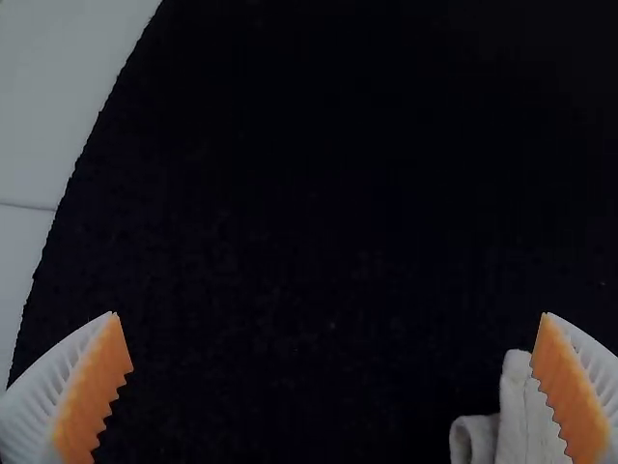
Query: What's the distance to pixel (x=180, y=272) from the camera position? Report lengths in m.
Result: I'd say 0.250 m.
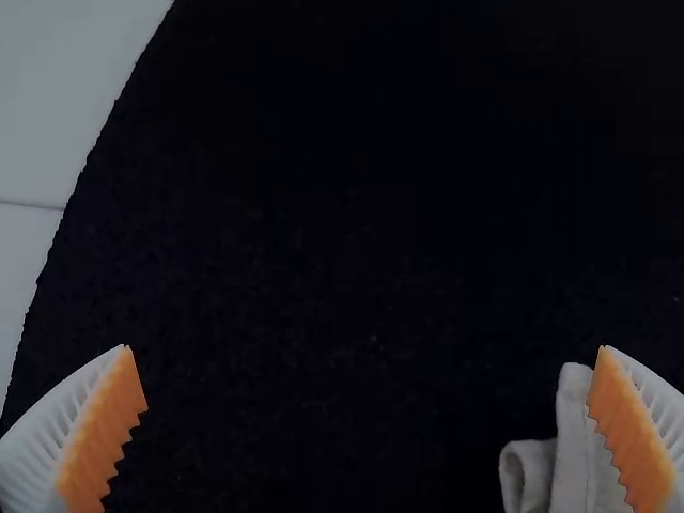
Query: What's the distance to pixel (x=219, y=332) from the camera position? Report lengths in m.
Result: I'd say 0.235 m.
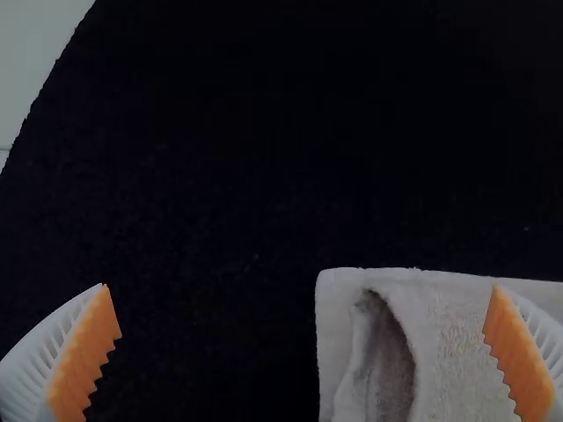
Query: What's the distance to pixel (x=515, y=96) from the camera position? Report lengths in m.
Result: I'd say 0.353 m.
